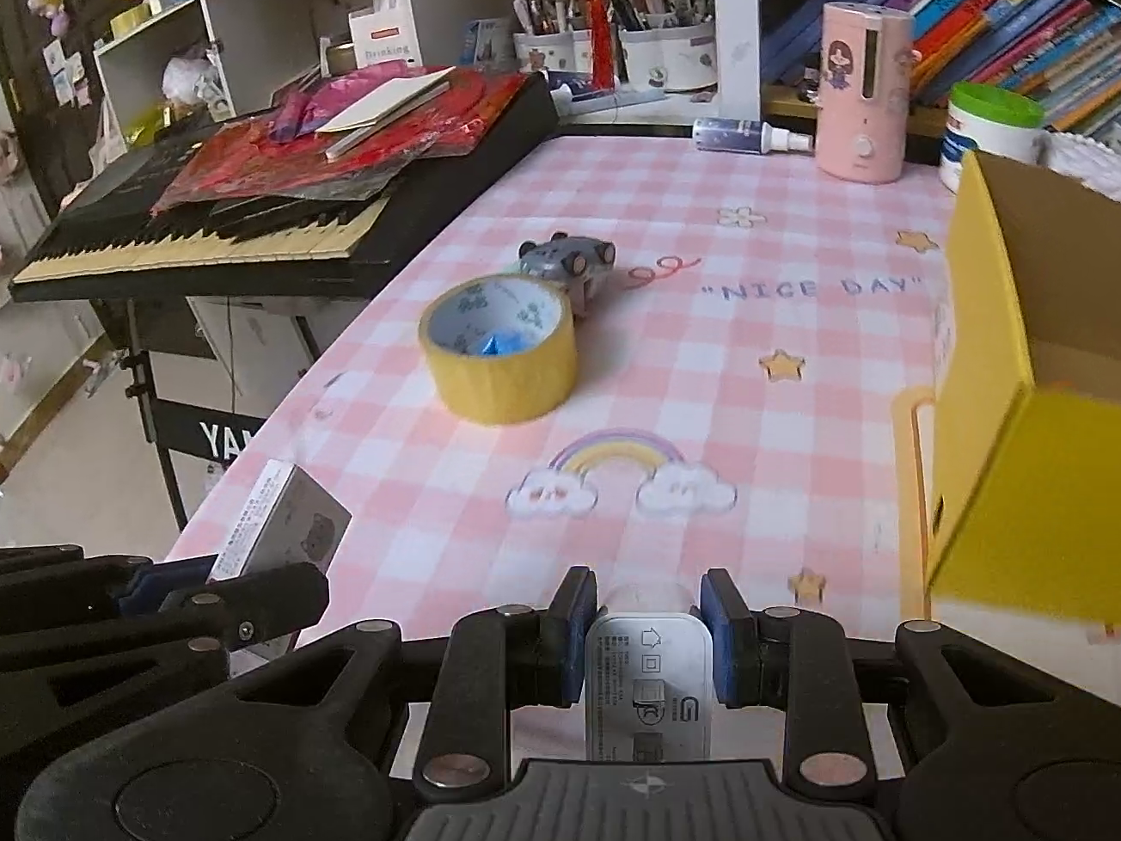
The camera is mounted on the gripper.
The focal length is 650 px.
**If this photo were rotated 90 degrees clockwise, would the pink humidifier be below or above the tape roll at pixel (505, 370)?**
Below

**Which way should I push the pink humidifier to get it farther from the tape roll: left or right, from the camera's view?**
Right

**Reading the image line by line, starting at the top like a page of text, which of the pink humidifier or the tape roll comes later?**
The tape roll

